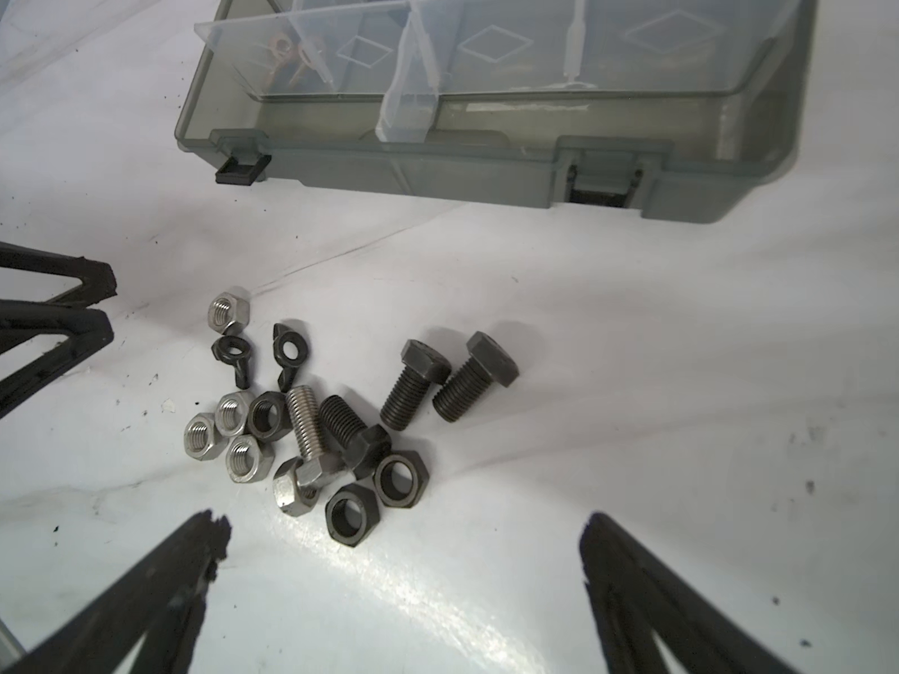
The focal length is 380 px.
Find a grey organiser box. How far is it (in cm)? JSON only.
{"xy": [658, 150], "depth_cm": 13.5}
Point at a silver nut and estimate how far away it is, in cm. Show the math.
Position in the image: (227, 312)
Edges: (207, 313), (249, 313)
Apparent size = 249 - 207 = 42 px
True size ≈ 2.8 cm
Distance from the camera = focal length × true size / apparent size = 380 × 2.8 / 42 = 25.3 cm
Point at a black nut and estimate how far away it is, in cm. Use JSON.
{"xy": [348, 532], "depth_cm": 18.5}
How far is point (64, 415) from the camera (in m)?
0.292
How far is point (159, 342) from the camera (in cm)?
27.2
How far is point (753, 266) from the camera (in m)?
0.158
